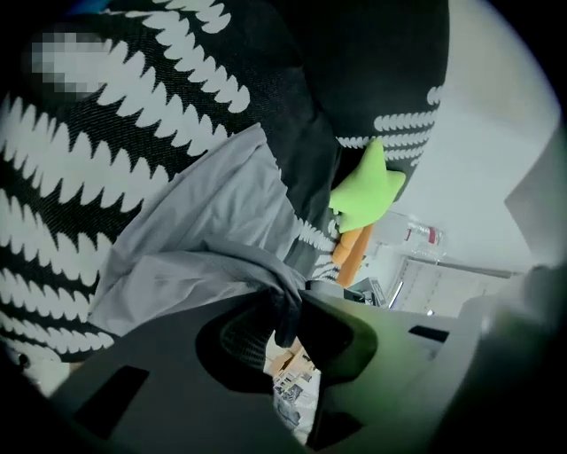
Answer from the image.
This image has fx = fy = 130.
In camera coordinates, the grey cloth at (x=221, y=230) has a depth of 0.139 m.
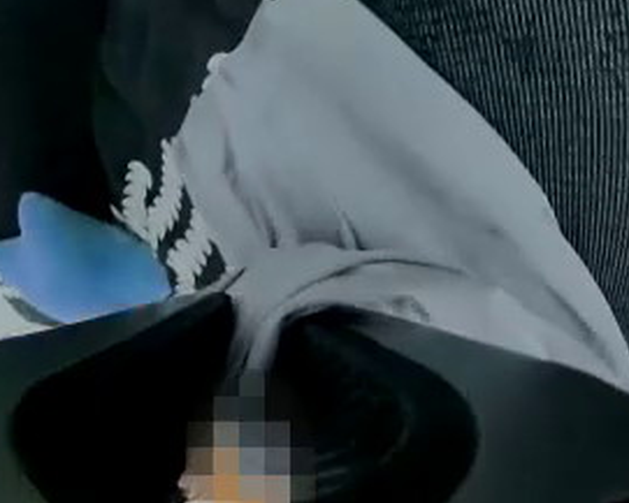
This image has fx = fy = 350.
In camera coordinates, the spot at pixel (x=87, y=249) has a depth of 0.418 m.
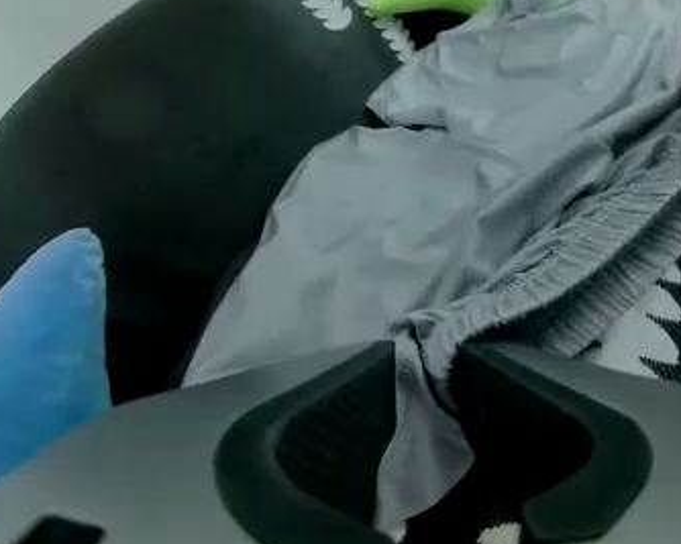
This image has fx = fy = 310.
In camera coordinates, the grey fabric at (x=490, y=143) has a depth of 0.188 m.
